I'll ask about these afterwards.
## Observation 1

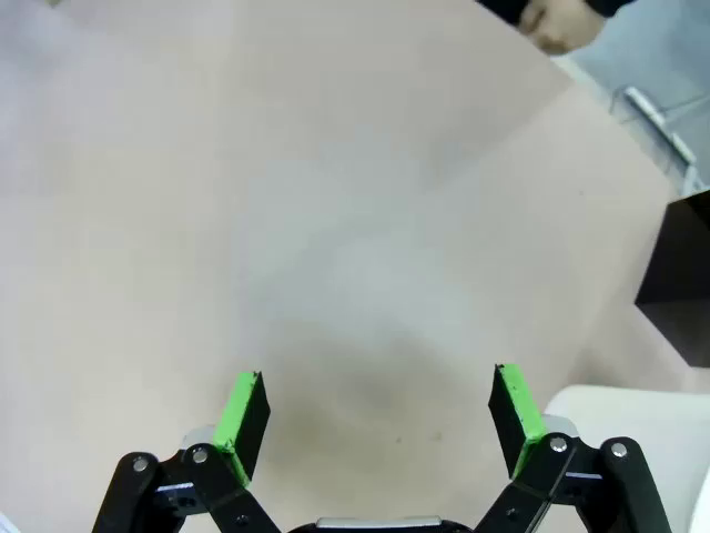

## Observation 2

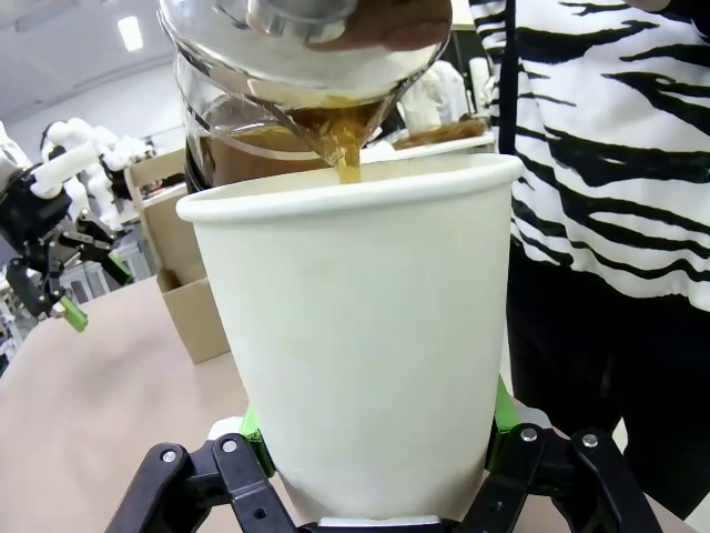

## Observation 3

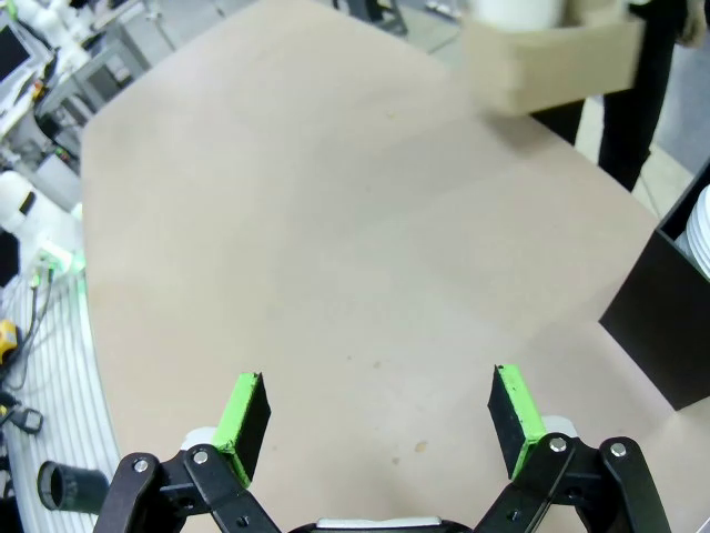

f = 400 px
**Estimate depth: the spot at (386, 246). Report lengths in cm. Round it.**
About 39 cm

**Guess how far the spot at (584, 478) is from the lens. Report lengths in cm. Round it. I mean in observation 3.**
About 8 cm

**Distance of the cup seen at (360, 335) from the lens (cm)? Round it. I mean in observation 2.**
About 7 cm

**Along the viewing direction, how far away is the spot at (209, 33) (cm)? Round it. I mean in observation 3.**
About 81 cm

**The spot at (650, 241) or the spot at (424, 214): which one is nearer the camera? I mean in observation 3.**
The spot at (650, 241)

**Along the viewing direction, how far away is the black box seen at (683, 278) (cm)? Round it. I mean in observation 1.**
About 24 cm

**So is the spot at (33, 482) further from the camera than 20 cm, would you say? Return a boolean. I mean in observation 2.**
True

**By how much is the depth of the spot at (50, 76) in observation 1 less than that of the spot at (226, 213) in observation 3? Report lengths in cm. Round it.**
24 cm

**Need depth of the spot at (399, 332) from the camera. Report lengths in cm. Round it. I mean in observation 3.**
About 35 cm

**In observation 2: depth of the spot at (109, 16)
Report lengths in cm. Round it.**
About 253 cm

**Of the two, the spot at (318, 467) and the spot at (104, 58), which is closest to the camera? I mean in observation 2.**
The spot at (318, 467)

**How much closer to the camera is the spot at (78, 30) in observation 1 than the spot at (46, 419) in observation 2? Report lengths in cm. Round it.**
11 cm

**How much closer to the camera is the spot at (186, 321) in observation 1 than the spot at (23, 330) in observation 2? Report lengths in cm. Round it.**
145 cm

